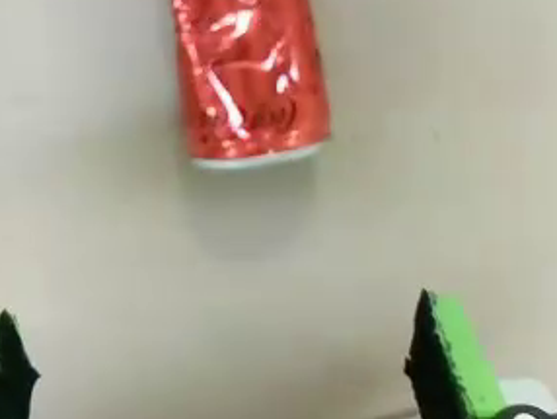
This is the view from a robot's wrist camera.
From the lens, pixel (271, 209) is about 27.3 cm away.
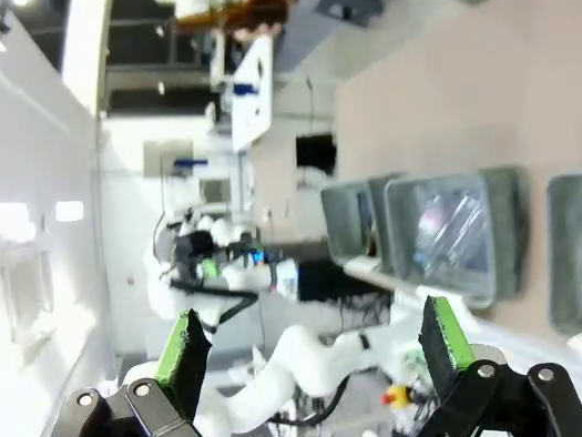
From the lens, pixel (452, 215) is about 69.7 cm away.
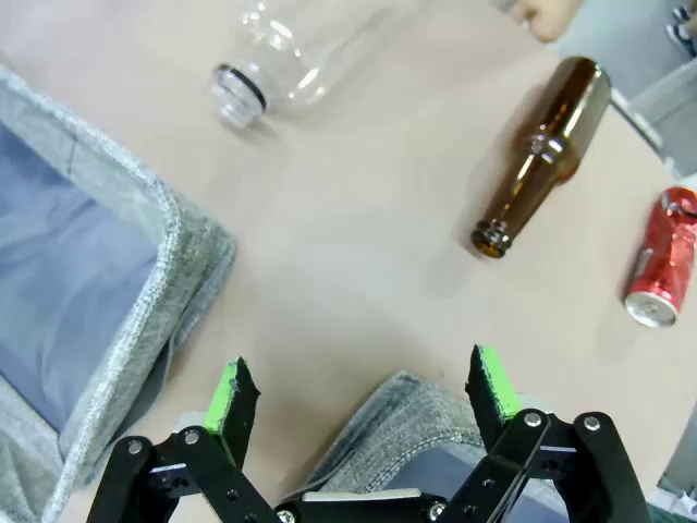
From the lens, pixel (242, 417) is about 11.4 cm away.
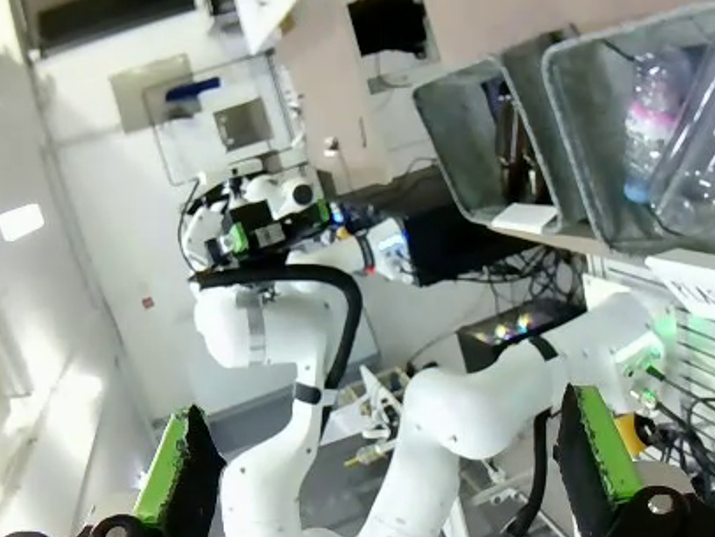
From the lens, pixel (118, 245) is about 565.0 cm away.
